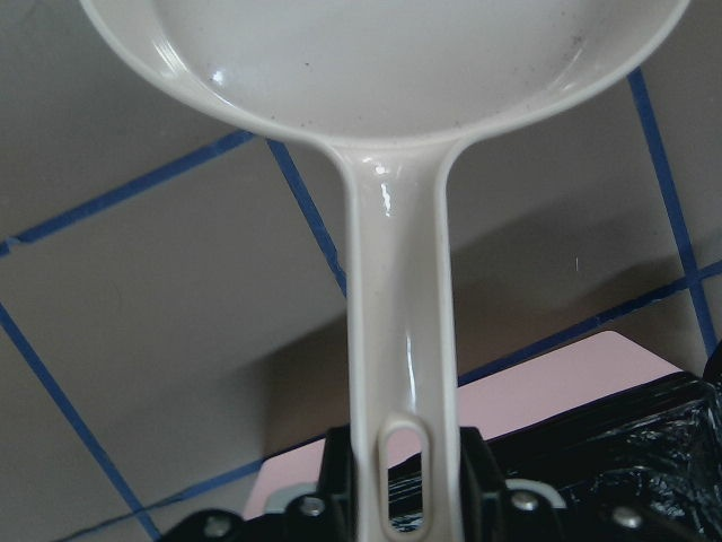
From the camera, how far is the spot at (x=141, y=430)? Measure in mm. Around 410 mm.
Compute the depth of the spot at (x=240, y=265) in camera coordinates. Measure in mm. Around 369 mm.
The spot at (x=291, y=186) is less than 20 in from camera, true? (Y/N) Y.
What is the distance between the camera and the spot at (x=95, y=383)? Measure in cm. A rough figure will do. Around 40 cm.
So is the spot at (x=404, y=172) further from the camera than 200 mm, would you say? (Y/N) N.
